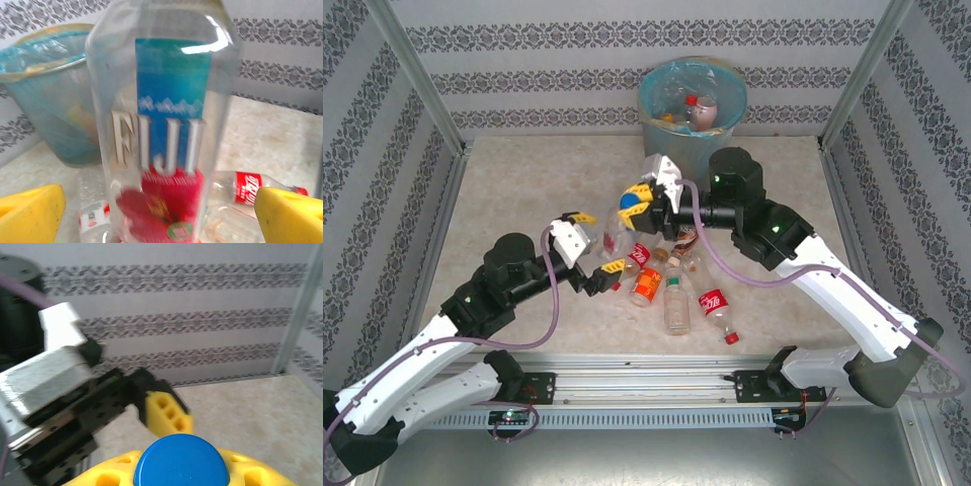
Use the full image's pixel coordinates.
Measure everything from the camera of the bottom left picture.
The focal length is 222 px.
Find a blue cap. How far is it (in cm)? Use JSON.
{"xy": [183, 476], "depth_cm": 6.7}
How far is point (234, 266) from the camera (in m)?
0.620
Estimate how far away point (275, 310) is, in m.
0.739
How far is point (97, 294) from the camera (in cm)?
58.5
